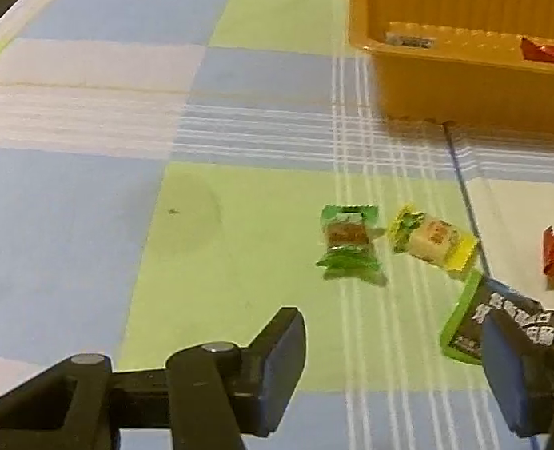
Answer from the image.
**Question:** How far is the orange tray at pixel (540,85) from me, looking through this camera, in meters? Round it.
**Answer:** 0.35

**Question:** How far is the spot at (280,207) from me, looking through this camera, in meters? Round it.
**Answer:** 0.33

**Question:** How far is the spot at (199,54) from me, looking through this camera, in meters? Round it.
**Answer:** 0.45

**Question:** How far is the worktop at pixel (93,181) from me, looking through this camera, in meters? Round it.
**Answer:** 0.34

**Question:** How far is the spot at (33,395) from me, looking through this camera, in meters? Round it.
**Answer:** 0.09

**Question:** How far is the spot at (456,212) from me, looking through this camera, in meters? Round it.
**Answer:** 0.33

